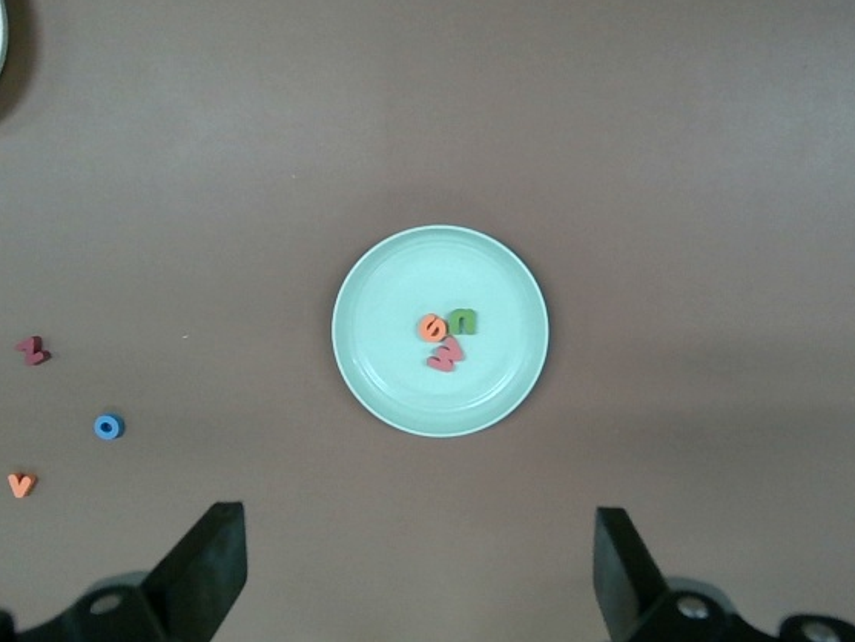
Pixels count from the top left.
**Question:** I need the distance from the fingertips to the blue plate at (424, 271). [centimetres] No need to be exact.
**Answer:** 40 centimetres

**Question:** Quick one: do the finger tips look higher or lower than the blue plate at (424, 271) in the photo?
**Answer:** lower

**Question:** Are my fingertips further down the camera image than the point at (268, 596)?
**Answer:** no

